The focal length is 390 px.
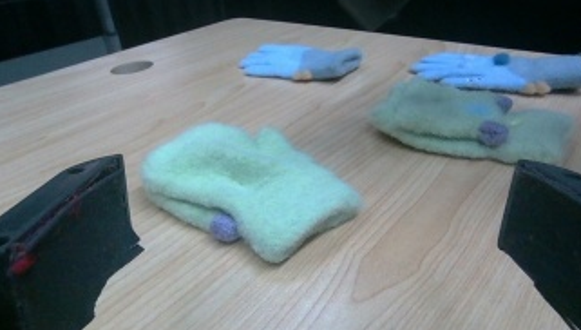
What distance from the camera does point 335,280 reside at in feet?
0.560

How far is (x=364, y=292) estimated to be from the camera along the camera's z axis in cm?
16.4

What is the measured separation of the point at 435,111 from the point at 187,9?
1822 millimetres

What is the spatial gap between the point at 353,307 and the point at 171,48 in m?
0.467

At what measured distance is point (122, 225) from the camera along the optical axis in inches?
3.52

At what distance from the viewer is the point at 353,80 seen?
372mm

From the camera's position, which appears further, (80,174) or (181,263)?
(181,263)

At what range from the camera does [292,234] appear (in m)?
0.176

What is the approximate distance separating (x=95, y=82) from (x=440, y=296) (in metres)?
0.409

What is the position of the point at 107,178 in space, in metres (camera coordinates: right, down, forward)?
(-0.040, 0.003, 0.084)

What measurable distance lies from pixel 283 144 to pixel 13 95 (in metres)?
0.345

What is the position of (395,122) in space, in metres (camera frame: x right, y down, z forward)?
(0.066, -0.027, 0.251)

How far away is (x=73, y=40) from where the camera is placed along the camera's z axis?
1.678 metres

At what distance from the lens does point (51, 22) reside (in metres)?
1.586

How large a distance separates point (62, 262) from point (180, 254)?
12.4cm

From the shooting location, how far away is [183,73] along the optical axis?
1.400ft

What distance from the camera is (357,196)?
0.662 ft

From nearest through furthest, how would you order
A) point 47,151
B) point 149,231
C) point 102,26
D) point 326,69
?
point 149,231 < point 47,151 < point 326,69 < point 102,26

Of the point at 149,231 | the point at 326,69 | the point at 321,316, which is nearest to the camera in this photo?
the point at 321,316

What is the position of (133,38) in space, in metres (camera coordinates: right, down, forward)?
(-0.710, -0.567, 1.737)

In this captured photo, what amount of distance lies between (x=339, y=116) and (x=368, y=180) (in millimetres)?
89

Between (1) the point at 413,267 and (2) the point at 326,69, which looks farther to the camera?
(2) the point at 326,69

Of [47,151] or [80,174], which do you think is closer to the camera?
[80,174]
